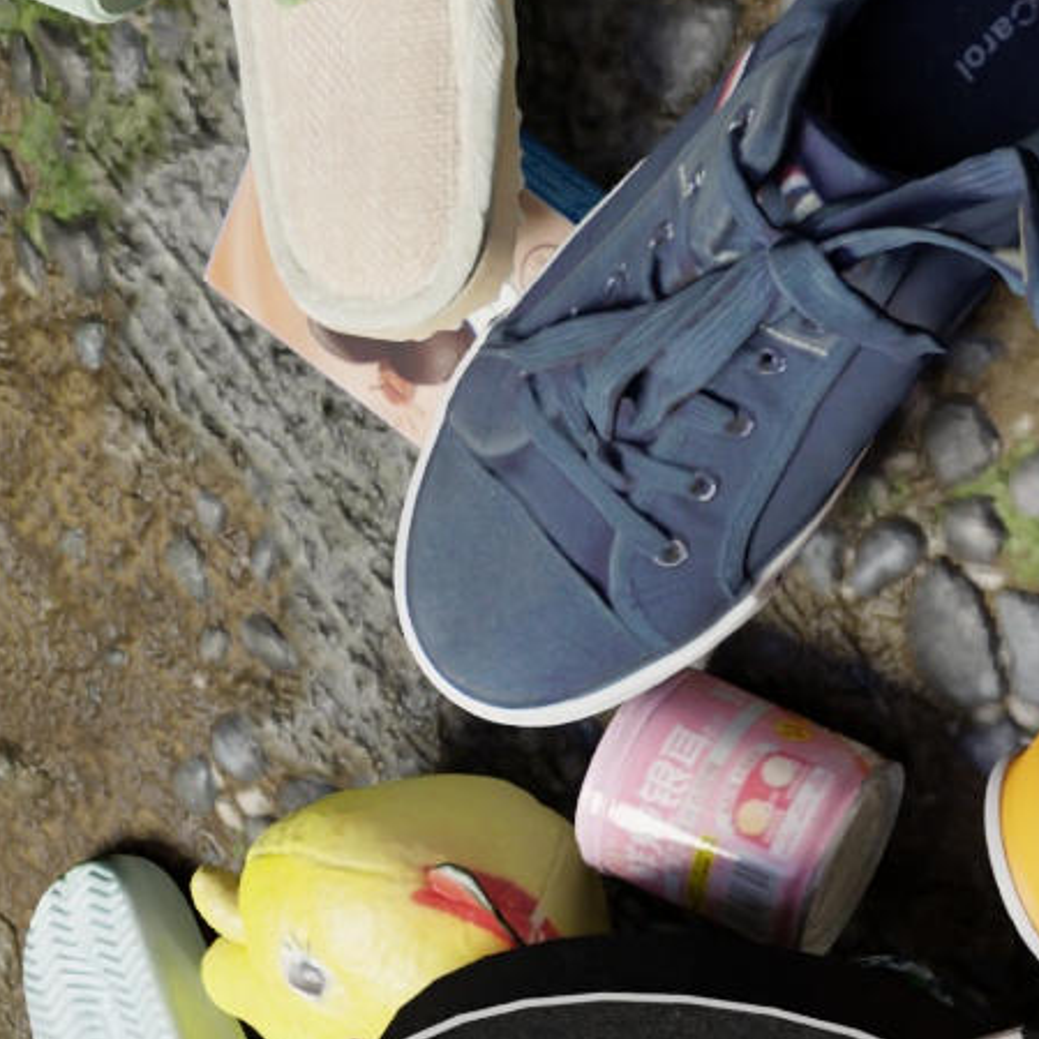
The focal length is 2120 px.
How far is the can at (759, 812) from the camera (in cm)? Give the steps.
Edges: (595, 749), (877, 868)
Real size: about 9.0 cm
Size in the image = sqrt((877 - 595)^2 + (868 - 749)^2) = 306 px
Depth = focal length * real size / size in the image = 2120 * 9.0 / 306 = 62.4 cm
